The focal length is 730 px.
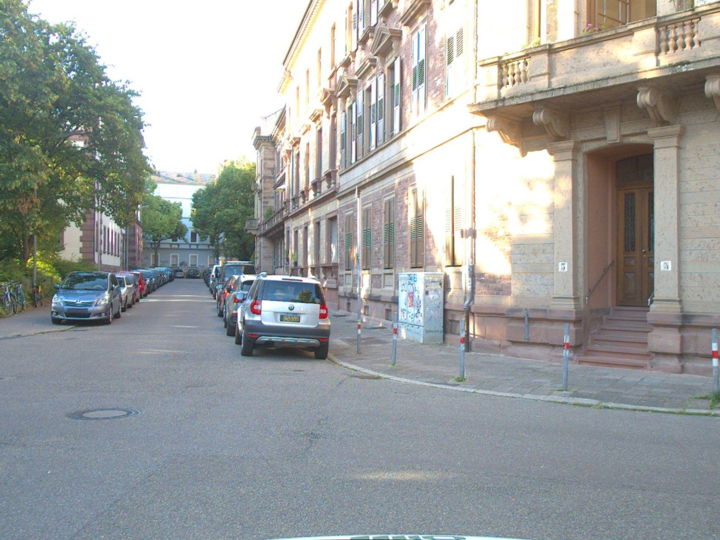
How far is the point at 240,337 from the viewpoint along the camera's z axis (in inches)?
679

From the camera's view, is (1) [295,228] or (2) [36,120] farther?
(1) [295,228]

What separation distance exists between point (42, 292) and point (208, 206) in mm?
46768

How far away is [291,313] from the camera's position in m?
14.6

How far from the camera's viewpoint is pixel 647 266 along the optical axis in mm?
14307

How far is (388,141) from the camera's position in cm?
2236

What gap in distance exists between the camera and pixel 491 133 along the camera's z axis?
47.6ft

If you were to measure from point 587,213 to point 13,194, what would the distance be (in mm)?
21315

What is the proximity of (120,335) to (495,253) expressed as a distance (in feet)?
33.5

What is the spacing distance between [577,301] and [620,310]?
1.38 metres

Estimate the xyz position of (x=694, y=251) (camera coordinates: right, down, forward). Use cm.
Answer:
(564, -30, 1218)

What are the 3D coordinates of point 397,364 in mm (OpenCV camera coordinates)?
(696, 1699, 13685)

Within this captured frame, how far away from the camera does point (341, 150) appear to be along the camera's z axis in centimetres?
2907

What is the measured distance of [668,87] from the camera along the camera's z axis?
1201 centimetres

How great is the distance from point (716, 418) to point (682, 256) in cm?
405

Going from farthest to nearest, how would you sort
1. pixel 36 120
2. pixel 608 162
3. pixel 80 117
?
pixel 36 120 > pixel 80 117 > pixel 608 162

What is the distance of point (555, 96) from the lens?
12737 millimetres

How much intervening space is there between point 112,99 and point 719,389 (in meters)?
26.9

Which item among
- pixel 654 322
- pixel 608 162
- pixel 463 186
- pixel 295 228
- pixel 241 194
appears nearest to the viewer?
pixel 654 322

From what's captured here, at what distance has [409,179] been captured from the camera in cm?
2021

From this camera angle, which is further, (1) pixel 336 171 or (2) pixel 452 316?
(1) pixel 336 171

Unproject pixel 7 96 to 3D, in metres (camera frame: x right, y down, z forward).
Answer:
(-12.88, -6.04, 26.73)

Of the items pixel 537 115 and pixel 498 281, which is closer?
pixel 537 115
